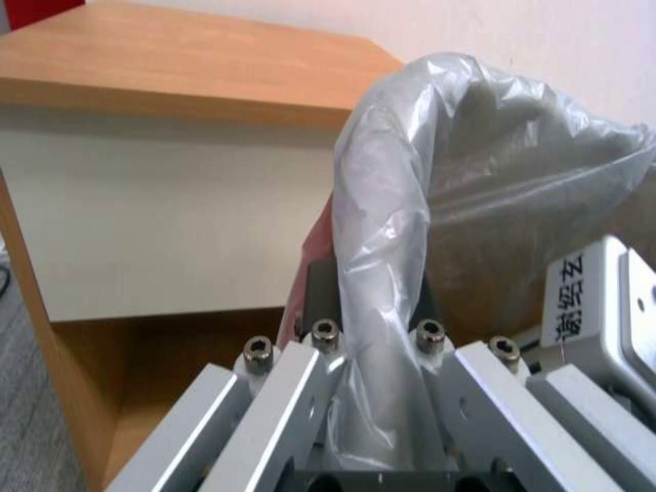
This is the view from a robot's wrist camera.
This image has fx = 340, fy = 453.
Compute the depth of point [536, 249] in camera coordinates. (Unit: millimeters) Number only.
147
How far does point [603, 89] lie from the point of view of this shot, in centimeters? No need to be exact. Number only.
77
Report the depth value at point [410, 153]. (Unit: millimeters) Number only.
95
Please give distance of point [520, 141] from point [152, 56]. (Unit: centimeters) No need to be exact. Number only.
29
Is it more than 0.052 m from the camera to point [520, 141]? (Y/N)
Y.
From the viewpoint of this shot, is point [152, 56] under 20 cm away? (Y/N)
N.
